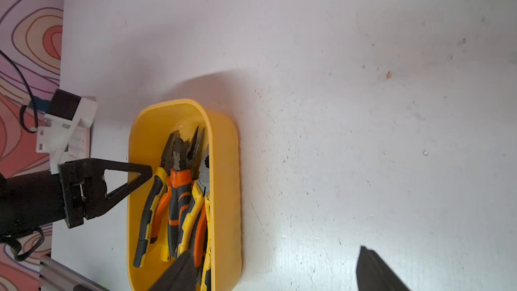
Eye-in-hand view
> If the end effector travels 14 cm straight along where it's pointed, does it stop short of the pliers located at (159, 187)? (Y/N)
Y
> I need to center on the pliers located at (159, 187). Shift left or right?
Left
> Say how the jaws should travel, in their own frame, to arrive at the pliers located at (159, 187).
18.0 cm to the left, 14.6 cm down, 21.5 cm forward
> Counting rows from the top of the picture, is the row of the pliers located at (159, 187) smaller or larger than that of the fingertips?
Smaller
